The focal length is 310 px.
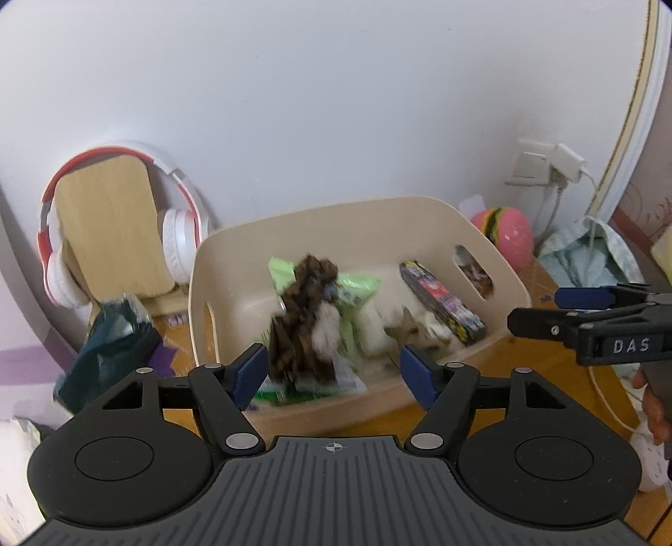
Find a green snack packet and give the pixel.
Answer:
(357, 285)

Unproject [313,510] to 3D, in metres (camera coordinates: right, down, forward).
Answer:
(-0.005, 0.039, 0.044)

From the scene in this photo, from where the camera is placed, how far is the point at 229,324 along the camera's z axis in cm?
35.4

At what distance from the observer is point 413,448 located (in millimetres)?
61

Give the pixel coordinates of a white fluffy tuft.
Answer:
[325,332]

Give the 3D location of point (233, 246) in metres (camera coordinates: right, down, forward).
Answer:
(-0.115, -0.044, 0.322)

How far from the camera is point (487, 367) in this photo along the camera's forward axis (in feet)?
1.114

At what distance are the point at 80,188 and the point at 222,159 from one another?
174 mm

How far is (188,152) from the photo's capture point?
30.5 centimetres

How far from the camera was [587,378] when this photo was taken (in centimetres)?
31.2

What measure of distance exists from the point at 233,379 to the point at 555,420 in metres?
0.101

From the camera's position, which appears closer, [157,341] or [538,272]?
[157,341]

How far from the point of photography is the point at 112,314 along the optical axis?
11.48 inches

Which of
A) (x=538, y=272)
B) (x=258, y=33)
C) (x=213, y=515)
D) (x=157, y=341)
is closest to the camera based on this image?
(x=213, y=515)

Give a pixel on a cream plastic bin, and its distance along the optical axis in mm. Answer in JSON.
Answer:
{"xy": [340, 213], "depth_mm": 350}

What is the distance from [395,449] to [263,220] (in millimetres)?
296

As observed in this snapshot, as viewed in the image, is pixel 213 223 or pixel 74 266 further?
pixel 213 223

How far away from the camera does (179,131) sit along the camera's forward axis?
0.929ft

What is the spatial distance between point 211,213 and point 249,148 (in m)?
0.096

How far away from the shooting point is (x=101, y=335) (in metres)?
0.271

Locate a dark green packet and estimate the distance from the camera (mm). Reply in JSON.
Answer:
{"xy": [109, 340], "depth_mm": 272}

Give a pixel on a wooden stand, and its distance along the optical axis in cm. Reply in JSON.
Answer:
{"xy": [114, 226], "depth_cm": 27.6}

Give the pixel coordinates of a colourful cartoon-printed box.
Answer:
(441, 297)
